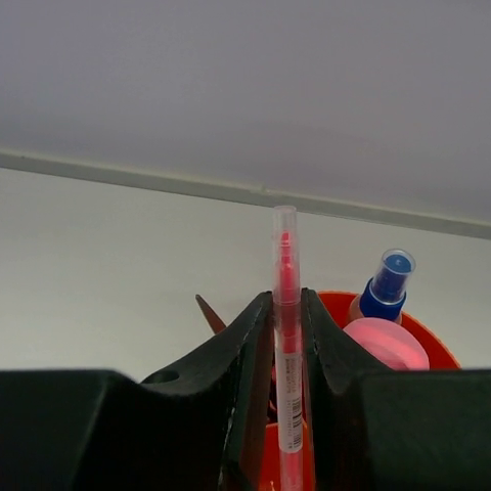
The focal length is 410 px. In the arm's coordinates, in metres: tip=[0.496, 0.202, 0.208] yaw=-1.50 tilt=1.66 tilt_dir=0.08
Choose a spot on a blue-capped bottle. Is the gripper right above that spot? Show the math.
Blue-capped bottle: at (382, 301)
Where the gripper would land: (271, 460)
Error right in the picture ≈ 0.051 m
Error up in the picture ≈ 0.037 m
Picture right, in the arm's axes = (cos(yaw), sin(yaw)) = (cos(-1.50), sin(-1.50)) = (0.071, -0.997)
Picture up, in the arm's axes = (-sin(yaw), cos(yaw)) = (0.997, 0.071)
Move = error right × picture right + error up × picture up = 0.051 × (0.071, -0.997) + 0.037 × (0.997, 0.071) = (0.041, -0.048) m
Target = tip + move = (0.496, 0.202) + (0.041, -0.048) = (0.537, 0.154) m
Length of the move = √(0.041² + (-0.048)²) = 0.063 m
Lined up (within 0.02 m)? 0.063 ≥ 0.02, so no
